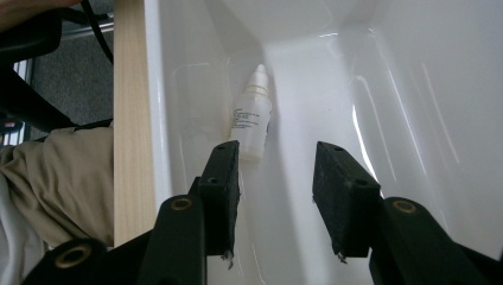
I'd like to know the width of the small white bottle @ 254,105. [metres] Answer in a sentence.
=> Width-wise, the small white bottle @ 254,105 comes in at 0.030 m.
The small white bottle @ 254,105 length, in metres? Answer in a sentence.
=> The length of the small white bottle @ 254,105 is about 0.086 m.
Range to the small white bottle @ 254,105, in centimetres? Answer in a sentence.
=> The estimated depth of the small white bottle @ 254,105 from the camera is 21.1 cm.
